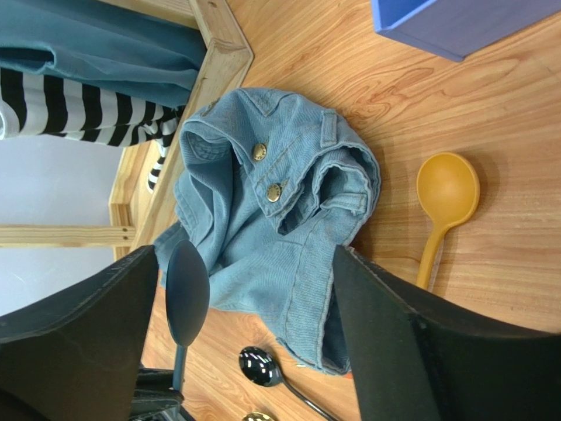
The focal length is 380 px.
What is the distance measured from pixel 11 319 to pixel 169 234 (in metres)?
0.475

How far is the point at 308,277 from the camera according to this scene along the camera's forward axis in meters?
0.271

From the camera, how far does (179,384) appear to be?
0.715 feet

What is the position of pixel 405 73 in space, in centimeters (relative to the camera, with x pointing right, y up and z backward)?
(8.8, 9.8, -27.7)

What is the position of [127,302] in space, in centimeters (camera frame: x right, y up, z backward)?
(-4.6, -2.7, -10.8)

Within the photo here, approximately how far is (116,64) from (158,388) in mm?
320

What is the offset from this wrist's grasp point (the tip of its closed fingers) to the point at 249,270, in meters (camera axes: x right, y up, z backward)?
(-0.015, -0.041, -0.213)

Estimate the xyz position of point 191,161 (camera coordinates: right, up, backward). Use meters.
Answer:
(-0.092, 0.051, -0.384)

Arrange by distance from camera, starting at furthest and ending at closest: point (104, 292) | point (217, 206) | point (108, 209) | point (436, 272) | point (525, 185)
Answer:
point (108, 209)
point (217, 206)
point (436, 272)
point (525, 185)
point (104, 292)

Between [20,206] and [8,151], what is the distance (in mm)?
123

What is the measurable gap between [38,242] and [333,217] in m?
0.688

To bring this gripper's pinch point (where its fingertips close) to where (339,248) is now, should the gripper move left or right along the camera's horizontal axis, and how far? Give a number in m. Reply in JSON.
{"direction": "right", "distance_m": 0.037}

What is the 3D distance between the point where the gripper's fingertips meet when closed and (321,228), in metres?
0.137

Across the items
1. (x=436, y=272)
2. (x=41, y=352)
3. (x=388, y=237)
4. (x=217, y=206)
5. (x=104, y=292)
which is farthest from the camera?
(x=217, y=206)

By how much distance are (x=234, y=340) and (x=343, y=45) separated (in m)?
0.347

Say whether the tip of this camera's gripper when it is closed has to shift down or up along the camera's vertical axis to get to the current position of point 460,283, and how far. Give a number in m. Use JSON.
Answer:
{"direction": "down", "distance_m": 0.027}

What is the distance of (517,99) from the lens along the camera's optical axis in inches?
8.56

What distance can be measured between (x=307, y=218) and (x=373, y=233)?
0.205ft

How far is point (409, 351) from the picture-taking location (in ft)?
0.265

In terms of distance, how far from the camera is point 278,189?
0.338m

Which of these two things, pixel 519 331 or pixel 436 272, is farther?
pixel 436 272

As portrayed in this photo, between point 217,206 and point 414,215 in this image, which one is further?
point 217,206

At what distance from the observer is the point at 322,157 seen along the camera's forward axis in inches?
11.37

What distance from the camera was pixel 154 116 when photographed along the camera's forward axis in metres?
0.468

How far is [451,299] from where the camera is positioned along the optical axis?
0.242 metres

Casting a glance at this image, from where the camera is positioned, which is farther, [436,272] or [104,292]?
[436,272]

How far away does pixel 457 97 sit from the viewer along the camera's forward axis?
0.244 m
